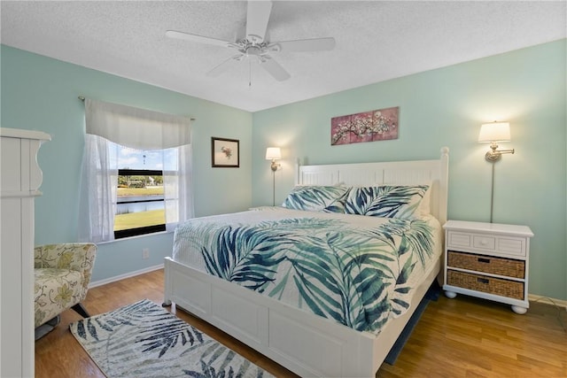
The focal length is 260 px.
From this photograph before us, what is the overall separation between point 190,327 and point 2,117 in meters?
2.57

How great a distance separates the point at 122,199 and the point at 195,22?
2312 mm

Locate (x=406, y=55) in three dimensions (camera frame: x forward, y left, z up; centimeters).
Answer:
(265, -125, 136)

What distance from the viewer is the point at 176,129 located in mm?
3639

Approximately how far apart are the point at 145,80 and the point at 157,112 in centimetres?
40

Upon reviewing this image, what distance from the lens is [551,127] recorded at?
2.44m

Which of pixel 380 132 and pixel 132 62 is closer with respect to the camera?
pixel 132 62

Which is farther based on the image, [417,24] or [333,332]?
[417,24]

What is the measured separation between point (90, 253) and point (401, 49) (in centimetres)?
340

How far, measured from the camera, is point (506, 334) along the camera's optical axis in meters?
2.01

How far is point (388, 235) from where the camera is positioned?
1.78 m

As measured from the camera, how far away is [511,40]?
7.80 feet

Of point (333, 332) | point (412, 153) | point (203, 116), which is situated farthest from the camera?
point (203, 116)

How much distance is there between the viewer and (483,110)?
275cm

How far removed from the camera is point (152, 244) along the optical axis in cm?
350

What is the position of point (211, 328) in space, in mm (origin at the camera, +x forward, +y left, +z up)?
(2115, 584, -1132)

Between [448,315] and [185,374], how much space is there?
2169mm

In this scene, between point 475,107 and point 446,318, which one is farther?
point 475,107

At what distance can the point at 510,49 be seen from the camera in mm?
2541

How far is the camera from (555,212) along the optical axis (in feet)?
7.99

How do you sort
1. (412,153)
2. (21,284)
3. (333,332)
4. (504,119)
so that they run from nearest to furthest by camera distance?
(21,284)
(333,332)
(504,119)
(412,153)

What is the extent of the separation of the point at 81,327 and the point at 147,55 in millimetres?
2529

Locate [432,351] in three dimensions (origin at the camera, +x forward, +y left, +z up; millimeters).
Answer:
(1816, -1037, -1132)
